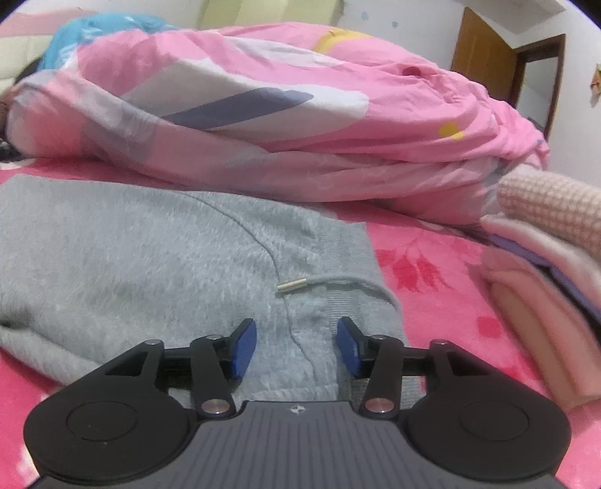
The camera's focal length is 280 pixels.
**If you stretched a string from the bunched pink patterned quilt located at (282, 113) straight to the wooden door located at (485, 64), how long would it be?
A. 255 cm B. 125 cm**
A

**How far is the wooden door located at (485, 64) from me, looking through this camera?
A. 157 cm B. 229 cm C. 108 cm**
A

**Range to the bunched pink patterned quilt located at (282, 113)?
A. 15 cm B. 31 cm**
B

